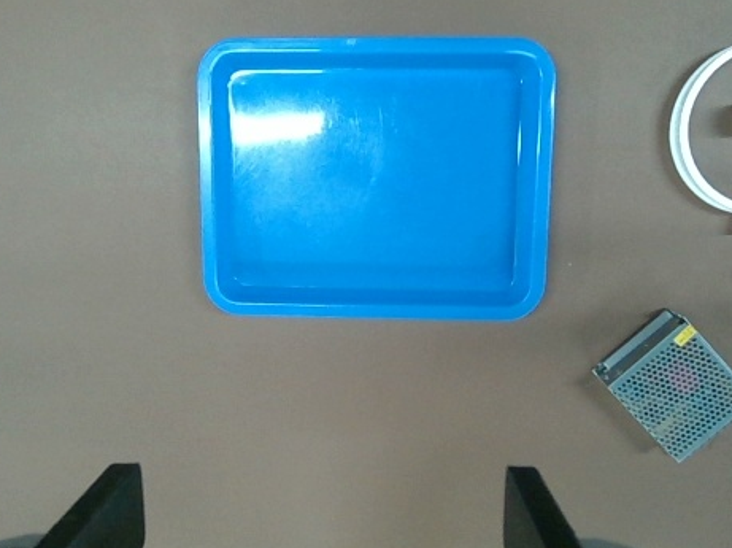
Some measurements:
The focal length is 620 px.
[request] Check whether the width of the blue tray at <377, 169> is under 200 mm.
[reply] No
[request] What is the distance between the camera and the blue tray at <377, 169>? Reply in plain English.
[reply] It's roughly 608 mm from the lens.
